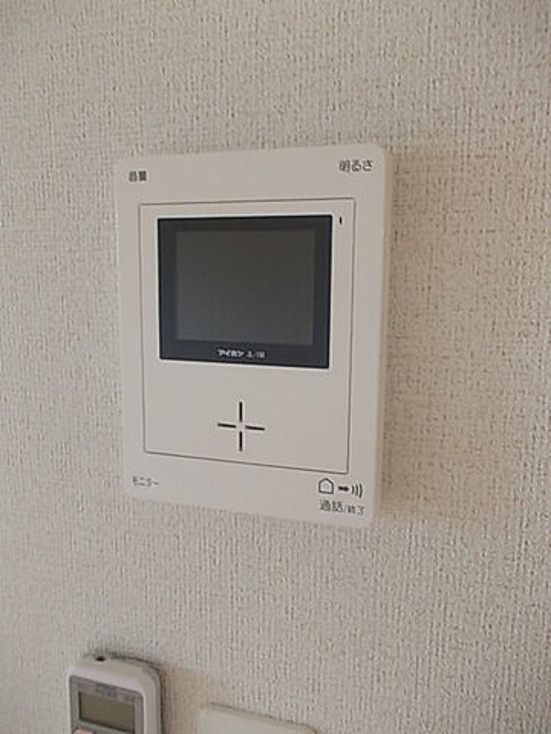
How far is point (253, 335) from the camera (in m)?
0.284
